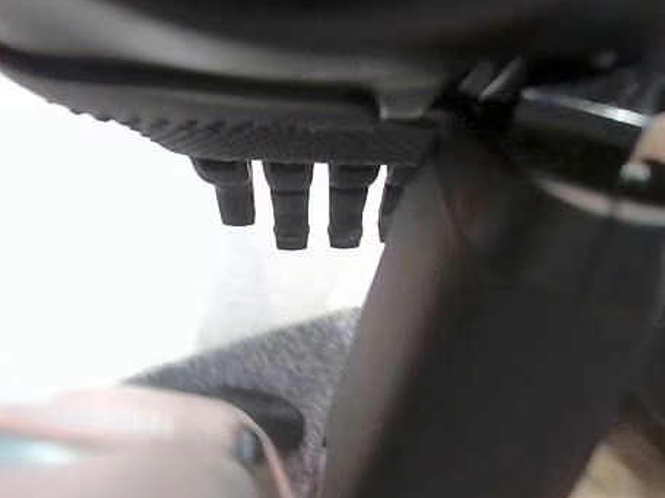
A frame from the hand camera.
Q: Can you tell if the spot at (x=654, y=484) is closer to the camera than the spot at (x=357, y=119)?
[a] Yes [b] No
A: b
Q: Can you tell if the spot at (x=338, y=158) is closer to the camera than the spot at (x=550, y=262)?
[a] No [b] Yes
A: a
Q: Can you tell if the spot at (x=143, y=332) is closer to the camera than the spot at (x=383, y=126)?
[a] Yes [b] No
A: b
